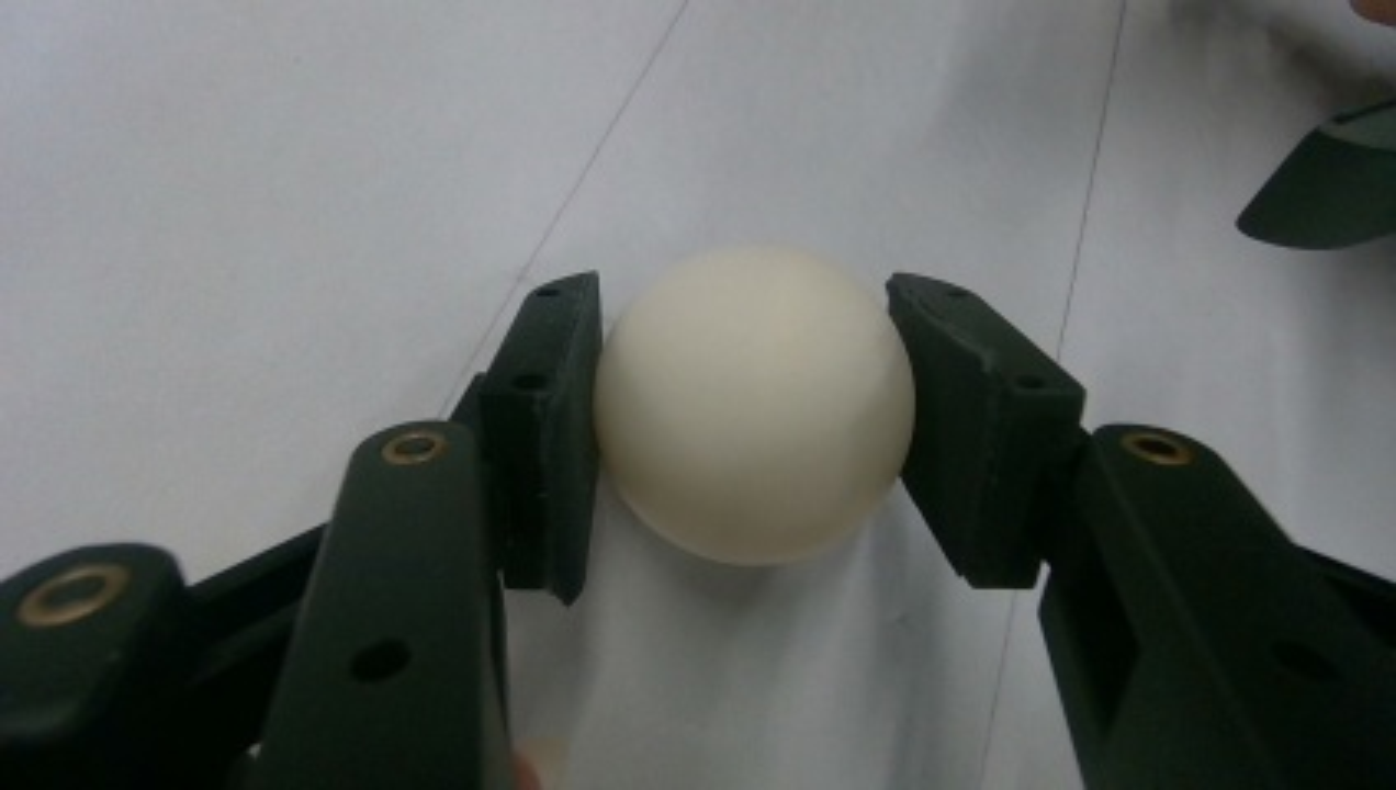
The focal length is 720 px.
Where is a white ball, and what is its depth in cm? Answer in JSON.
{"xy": [752, 399], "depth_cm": 6.7}
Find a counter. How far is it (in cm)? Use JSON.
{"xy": [248, 199], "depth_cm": 10.9}
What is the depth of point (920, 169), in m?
0.14
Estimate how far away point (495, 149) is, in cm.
12.2
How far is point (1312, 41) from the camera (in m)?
0.19
